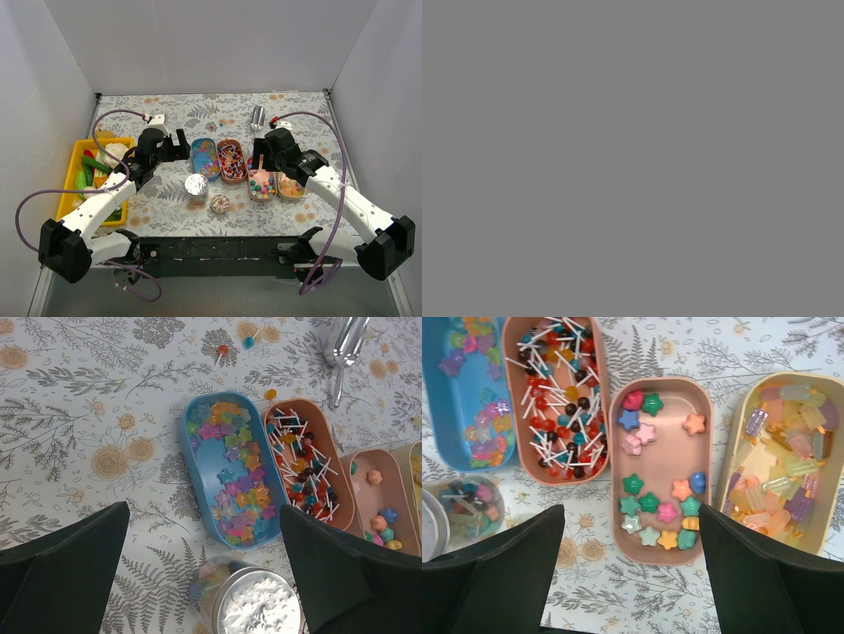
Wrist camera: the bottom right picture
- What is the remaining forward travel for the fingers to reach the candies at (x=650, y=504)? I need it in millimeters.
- 84 mm.
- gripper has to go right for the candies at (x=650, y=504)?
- Yes.
